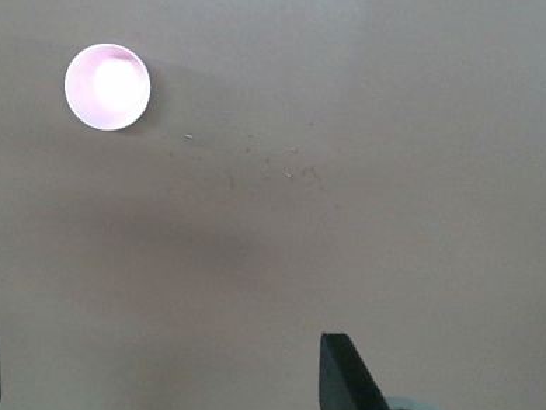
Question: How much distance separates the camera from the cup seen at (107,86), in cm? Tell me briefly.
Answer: The cup seen at (107,86) lies at roughly 55.6 centimeters from the camera.

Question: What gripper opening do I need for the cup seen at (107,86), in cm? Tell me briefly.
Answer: To fit around the cup seen at (107,86), the fingers should spread 8.4 centimeters.

